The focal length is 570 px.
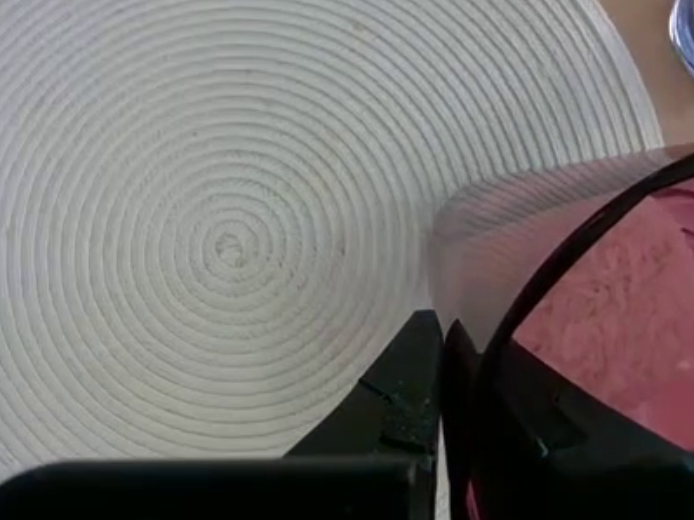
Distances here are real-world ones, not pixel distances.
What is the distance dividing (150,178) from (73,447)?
0.109 m

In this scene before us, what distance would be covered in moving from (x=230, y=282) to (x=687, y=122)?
20.0 centimetres

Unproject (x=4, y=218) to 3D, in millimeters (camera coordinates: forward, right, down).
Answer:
(244, -137, -17)

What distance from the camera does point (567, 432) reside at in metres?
0.061

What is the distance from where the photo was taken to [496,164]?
226 mm

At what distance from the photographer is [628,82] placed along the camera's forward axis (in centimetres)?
22.4

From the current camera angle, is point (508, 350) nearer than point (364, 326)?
Yes

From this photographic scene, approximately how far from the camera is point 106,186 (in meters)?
0.238

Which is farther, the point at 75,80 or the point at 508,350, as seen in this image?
the point at 75,80

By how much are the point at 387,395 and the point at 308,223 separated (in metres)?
0.162

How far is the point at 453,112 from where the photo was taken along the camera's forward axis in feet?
0.748

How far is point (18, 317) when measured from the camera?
9.39 inches

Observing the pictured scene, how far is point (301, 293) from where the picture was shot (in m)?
0.227

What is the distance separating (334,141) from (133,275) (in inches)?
3.78

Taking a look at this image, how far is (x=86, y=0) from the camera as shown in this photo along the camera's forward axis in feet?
0.785

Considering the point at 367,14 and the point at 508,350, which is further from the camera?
the point at 367,14

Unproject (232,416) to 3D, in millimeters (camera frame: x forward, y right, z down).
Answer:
(226, -44, 61)

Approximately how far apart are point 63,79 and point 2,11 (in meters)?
0.039

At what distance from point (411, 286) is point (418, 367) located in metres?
0.147

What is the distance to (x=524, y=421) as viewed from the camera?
0.066 metres

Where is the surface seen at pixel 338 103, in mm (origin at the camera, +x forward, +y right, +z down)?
(234, -3, -64)
